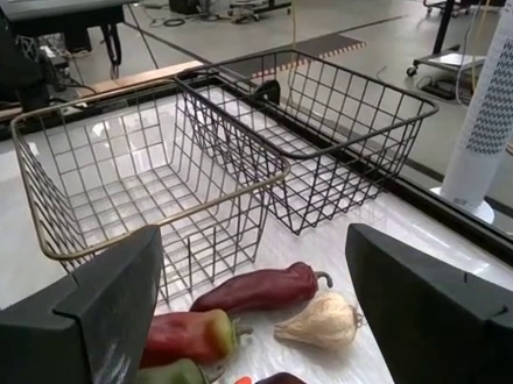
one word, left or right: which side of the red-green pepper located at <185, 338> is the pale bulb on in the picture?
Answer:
Right.
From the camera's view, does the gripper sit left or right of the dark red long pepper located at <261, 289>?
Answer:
Left.
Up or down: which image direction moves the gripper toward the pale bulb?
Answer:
Down.
